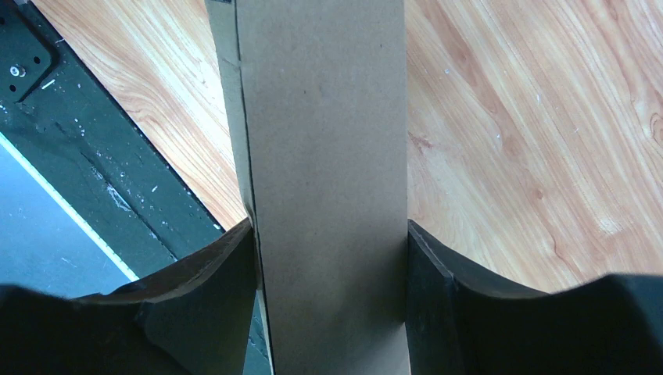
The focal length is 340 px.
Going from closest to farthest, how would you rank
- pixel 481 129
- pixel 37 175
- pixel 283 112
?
pixel 283 112, pixel 481 129, pixel 37 175

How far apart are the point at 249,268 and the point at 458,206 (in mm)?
232

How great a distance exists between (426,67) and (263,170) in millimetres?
216

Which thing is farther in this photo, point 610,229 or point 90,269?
point 90,269

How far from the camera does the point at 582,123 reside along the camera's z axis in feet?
0.872

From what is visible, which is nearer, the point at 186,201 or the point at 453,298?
the point at 453,298

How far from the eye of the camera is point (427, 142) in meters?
0.286

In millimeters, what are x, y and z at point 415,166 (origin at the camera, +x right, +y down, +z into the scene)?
(76, -17, 293)

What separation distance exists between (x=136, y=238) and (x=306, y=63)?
0.331m

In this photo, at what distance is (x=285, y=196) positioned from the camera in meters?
0.102

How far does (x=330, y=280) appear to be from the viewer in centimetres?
11.2

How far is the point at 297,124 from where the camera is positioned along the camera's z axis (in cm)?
9.9

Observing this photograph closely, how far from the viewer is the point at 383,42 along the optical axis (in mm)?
105

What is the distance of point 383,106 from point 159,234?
0.314 m

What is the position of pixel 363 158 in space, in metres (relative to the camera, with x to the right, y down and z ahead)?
(0.011, -0.009, 0.110)

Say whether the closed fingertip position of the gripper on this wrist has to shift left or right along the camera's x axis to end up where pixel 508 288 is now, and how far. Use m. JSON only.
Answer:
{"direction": "right", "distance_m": 0.044}

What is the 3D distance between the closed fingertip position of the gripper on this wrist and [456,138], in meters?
0.184

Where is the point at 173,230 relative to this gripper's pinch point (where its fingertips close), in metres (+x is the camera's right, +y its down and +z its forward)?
(-0.153, 0.028, 0.194)

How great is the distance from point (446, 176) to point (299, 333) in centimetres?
22.1

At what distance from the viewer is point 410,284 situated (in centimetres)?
11.0

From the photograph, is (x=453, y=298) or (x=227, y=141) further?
(x=227, y=141)

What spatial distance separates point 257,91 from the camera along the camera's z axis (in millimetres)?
93

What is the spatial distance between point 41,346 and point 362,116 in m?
0.091

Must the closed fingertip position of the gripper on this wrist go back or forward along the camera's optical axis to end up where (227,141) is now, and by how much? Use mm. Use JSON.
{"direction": "forward", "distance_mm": 159}

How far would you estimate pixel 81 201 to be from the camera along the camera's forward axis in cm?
34.3

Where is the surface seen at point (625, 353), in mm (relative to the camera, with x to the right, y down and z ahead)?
(30, 17, 34)

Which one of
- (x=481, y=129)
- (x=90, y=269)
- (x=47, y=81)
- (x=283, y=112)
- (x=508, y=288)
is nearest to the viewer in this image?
(x=508, y=288)
